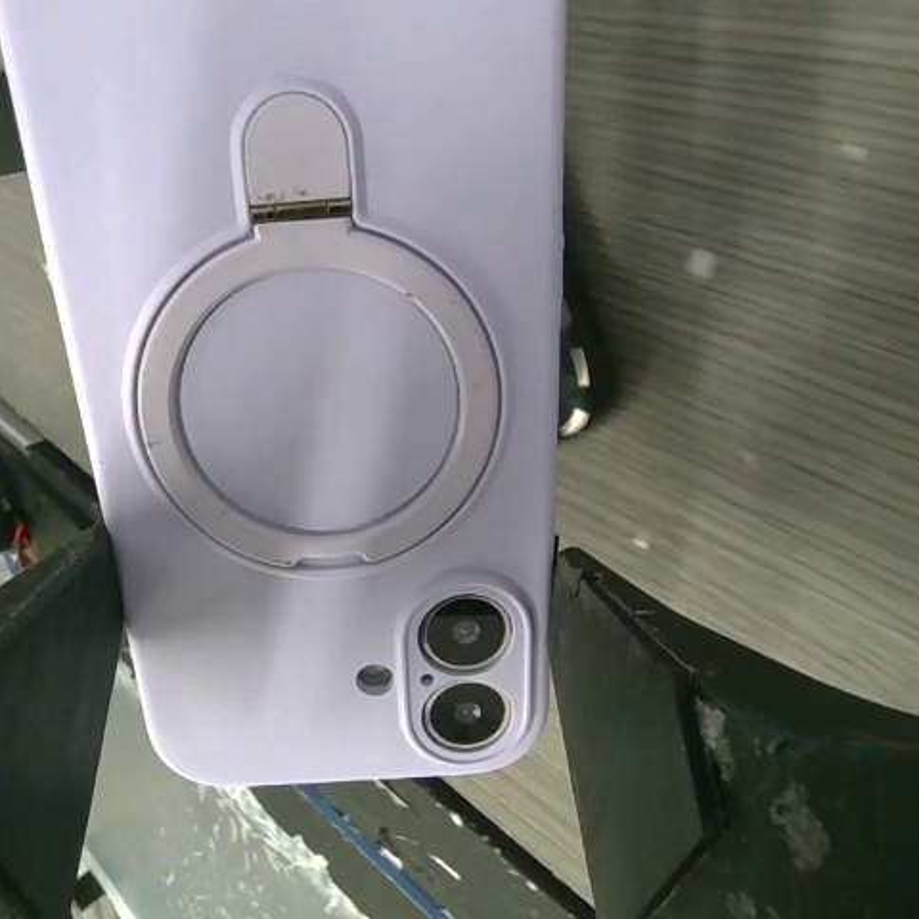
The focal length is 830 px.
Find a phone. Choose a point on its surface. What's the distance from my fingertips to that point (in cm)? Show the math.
Where the fingertips would meet: at (338, 556), depth: about 14.9 cm
Phone: at (297, 152), depth: about 10.7 cm
Ahead = object depth - fingertip depth = 10.7 - 14.9 = -4.2 cm
Right of the fingertips: about -0.4 cm
Down from the fingertips: about -5.7 cm
Total distance = sqrt(ahead^2 + right^2 + down^2) = sqrt((-4.2)^2 + (-0.4)^2 + (-5.7)^2) = 7.1 cm
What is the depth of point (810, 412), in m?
0.14
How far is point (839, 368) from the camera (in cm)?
13.7
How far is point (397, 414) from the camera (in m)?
0.12
